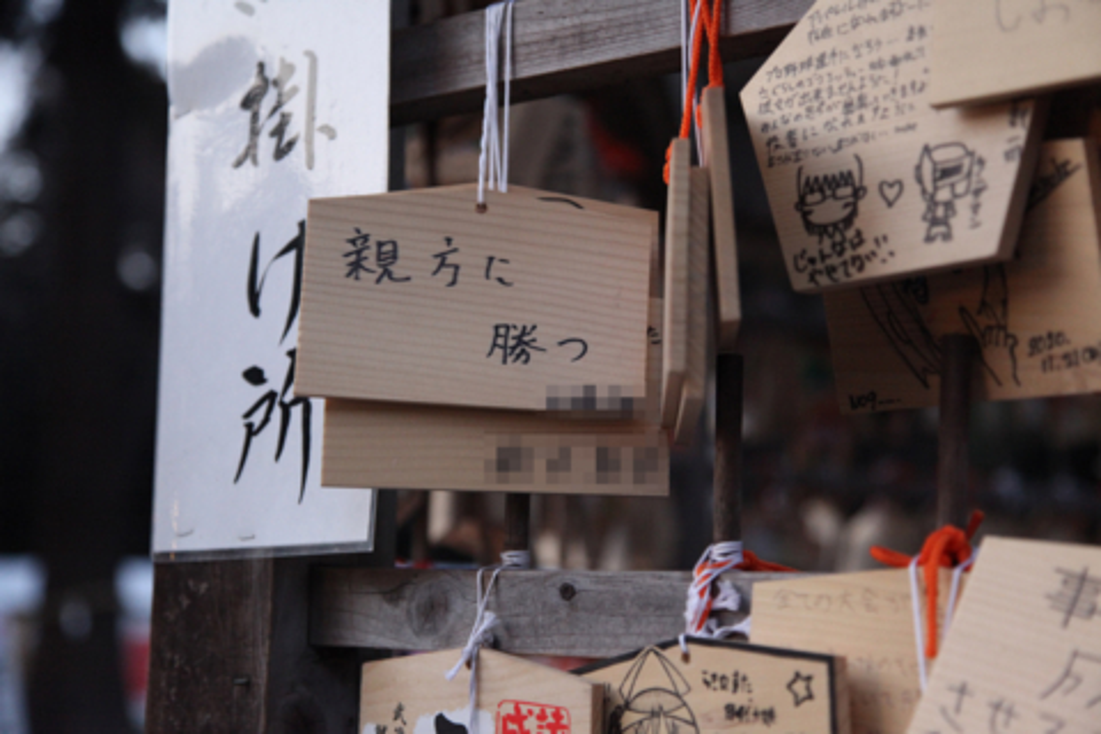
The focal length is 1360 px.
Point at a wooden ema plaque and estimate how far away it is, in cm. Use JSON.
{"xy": [473, 301], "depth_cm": 56.1}
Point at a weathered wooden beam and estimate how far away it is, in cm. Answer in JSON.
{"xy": [517, 606], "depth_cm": 59.9}
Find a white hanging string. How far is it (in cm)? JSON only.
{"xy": [721, 602], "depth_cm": 54.6}
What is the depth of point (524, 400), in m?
0.55
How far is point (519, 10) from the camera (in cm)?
65.4
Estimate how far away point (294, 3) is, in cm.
69.8
